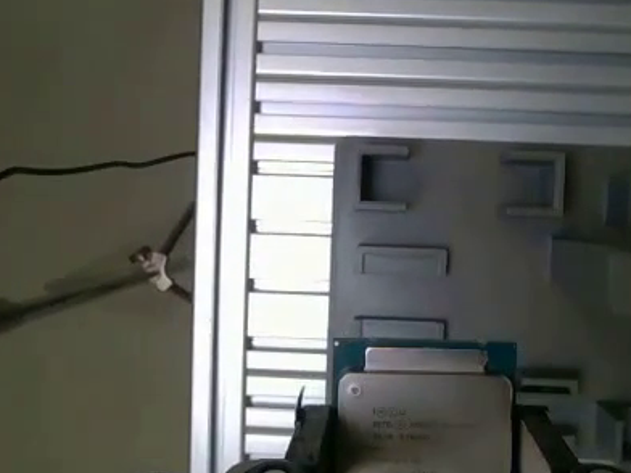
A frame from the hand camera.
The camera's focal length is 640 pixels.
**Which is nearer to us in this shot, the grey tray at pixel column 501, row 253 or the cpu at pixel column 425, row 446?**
cpu

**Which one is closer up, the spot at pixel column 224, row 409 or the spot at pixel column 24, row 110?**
spot at pixel column 224, row 409

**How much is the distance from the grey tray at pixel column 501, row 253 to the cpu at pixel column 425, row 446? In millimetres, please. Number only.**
275

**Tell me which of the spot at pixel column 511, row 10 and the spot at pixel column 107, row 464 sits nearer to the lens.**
spot at pixel column 511, row 10

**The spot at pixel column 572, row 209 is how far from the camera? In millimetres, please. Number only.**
402

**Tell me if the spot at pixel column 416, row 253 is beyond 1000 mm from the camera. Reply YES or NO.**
NO

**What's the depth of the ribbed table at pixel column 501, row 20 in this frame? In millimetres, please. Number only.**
409

